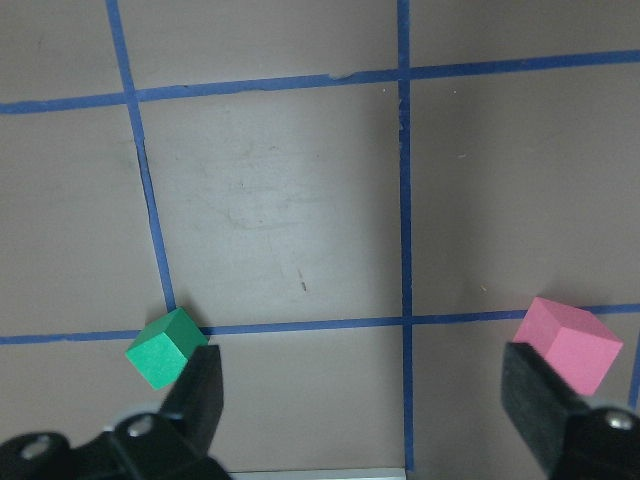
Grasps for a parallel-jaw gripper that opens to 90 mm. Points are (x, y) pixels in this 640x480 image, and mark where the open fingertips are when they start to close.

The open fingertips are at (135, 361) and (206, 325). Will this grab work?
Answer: Yes

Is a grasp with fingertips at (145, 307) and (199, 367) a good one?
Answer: Yes

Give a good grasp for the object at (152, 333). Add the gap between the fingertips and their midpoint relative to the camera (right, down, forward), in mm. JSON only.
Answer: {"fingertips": [[153, 312], [192, 367]], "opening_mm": 71, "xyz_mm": [-157, 104, 474]}

